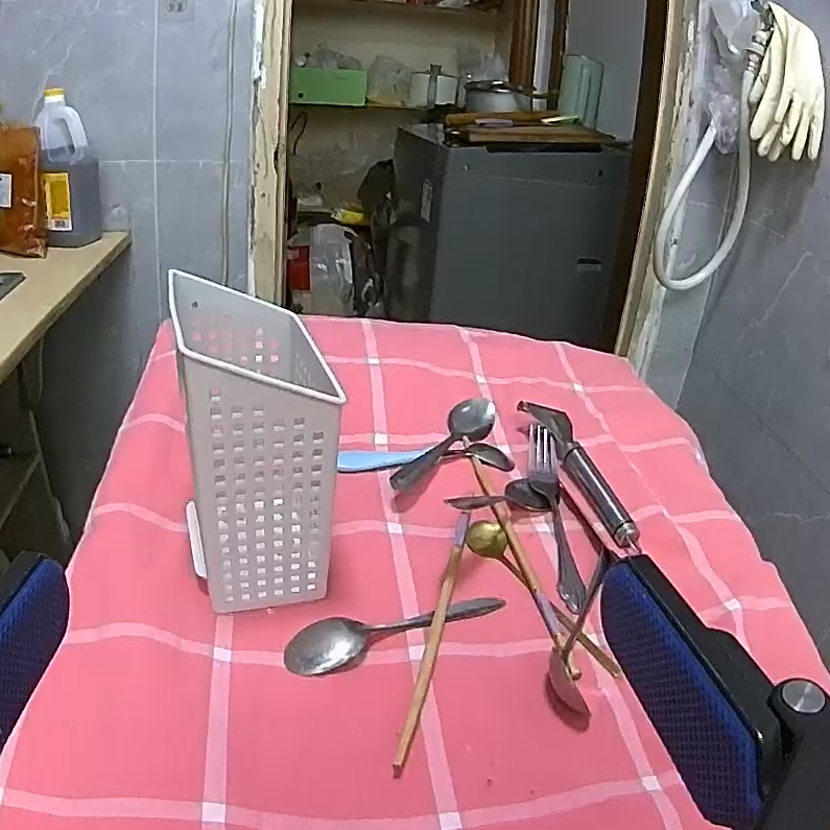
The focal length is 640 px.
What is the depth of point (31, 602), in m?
0.090
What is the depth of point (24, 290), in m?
0.754
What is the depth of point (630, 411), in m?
0.568
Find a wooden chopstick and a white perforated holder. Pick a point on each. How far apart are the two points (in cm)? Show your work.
Wooden chopstick: at (435, 633), depth ≈ 33.2 cm
White perforated holder: at (261, 397), depth ≈ 28.2 cm
Offset in the image plane ≈ 15.9 cm
Depth offset = 33.2 - 28.2 = 5.0 cm
Distance = √(offset in the image plane² + depth offset²) = √(15.9² + 5.0²) = 16.7 cm
